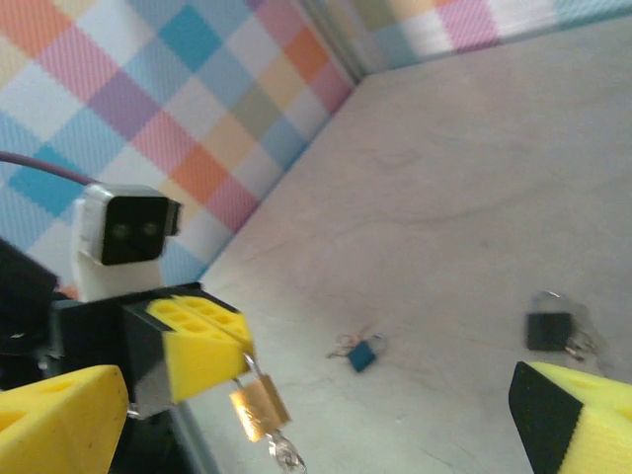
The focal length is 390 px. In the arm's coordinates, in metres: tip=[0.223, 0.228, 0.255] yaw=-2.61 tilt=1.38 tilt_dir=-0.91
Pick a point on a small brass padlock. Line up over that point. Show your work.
Small brass padlock: at (259, 405)
Spot straight below the gripper: below the picture
Gap right in the picture: about -0.072 m
Gap up in the picture: about 0.040 m
Picture right, in the arm's axes = (cos(yaw), sin(yaw)) = (cos(-2.61), sin(-2.61)) = (-0.862, -0.507)
Picture up, in the arm's axes = (-sin(yaw), cos(yaw)) = (0.507, -0.862)
Move = gap right * picture right + gap up * picture up = -0.072 * (-0.862, -0.507) + 0.040 * (0.507, -0.862) = (0.082, 0.002) m
Target = tip + move = (0.223, 0.228) + (0.082, 0.002) = (0.305, 0.230) m
Distance to move = sqrt(0.082^2 + 0.002^2) = 0.082 m
Already lined up (within 0.02 m)? 0.082 >= 0.02, so no
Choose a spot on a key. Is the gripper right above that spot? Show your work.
Key: at (356, 342)
Spot straight below the gripper: below the picture
Gap right in the picture: about -0.115 m
Gap up in the picture: about 0.200 m
Picture right, in the arm's axes = (cos(yaw), sin(yaw)) = (cos(-2.61), sin(-2.61)) = (-0.862, -0.507)
Picture up, in the arm's axes = (-sin(yaw), cos(yaw)) = (0.507, -0.862)
Move = gap right * picture right + gap up * picture up = -0.115 * (-0.862, -0.507) + 0.200 * (0.507, -0.862) = (0.201, -0.114) m
Target = tip + move = (0.223, 0.228) + (0.201, -0.114) = (0.424, 0.114) m
Distance to move = sqrt(0.201^2 + (-0.114)^2) = 0.231 m
Lined up (within 0.02 m)? 0.231 >= 0.02, so no
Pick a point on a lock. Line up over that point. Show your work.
Lock: at (548, 331)
Spot straight below the gripper: below the picture
Gap right in the picture: about 0.054 m
Gap up in the picture: about 0.129 m
Picture right, in the arm's axes = (cos(yaw), sin(yaw)) = (cos(-2.61), sin(-2.61)) = (-0.862, -0.507)
Picture up, in the arm's axes = (-sin(yaw), cos(yaw)) = (0.507, -0.862)
Move = gap right * picture right + gap up * picture up = 0.054 * (-0.862, -0.507) + 0.129 * (0.507, -0.862) = (0.019, -0.139) m
Target = tip + move = (0.223, 0.228) + (0.019, -0.139) = (0.242, 0.089) m
Distance to move = sqrt(0.019^2 + (-0.139)^2) = 0.140 m
Already lined up (within 0.02 m)? 0.140 >= 0.02, so no
